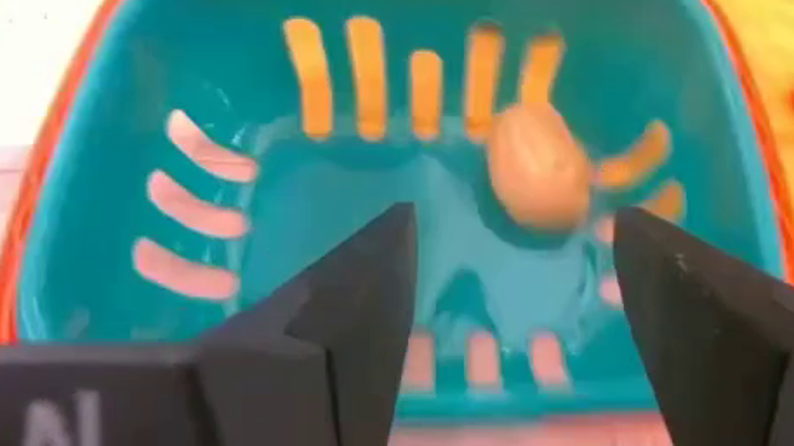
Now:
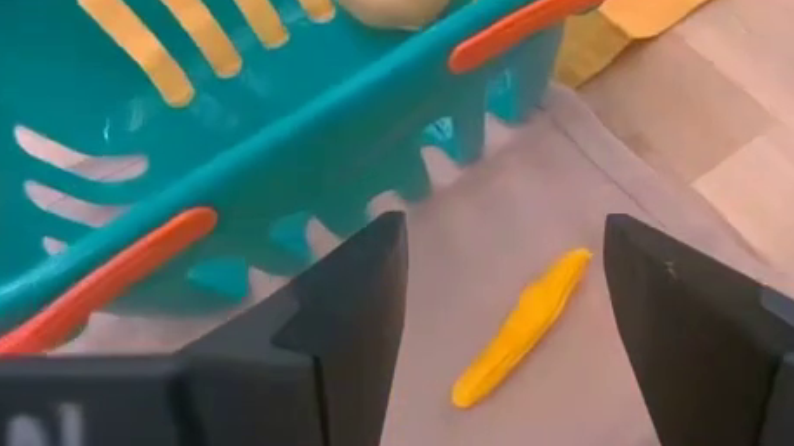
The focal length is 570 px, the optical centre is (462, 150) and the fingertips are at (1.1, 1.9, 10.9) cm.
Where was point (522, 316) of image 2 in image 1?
out of view
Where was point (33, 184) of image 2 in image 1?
[159, 171]
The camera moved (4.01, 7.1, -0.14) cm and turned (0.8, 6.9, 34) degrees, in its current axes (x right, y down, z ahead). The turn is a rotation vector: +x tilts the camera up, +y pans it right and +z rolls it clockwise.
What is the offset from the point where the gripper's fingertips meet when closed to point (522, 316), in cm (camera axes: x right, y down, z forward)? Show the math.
In image 1: out of view, so can't triangulate
Estimated depth ≈ 19.8 cm
Right of the camera = (x - centre x) * depth / focal length = (522 - 462) * 19.8 / 570 = 2.1 cm
Down from the camera = (y - centre y) * depth / focal length = (316 - 150) * 19.8 / 570 = 5.8 cm
Offset = (right, down, depth) - fingertips = (2.1, 5.8, 19.8) - (1.1, 1.9, 10.9) = (1.0, 3.9, 8.9) cm
If I closed now, would that point be between the fingertips? no
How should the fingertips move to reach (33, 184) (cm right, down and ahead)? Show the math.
In image 1: (159, 171)
Lens distortion: small
With the camera's turn undone = (159, 171) rotated by (-0.8, -6.9, -34) degrees = (140, 379)
Shift in y = 379 - 184 = 195 px
Pixels from centre = 379 - 150 = 229 px
Depth = (focal length * move down - pixels from centre * move ahead) / shift = (570 * 7.1 - 229 * (-0.14)) / 195 = (4047 - (-32.06)) / 195 = 4079.06 / 195 = 20.9 cm
Right of the camera ≈ -15.9 cm
Down from the camera ≈ 1.3 cm
Offset = (right, down, depth) - fingertips = (-15.9, 1.3, 20.9) - (1.1, 1.9, 10.9) = (-17.0, -0.6, 10.0) cm
If I closed now, would that point be between the fingertips? no
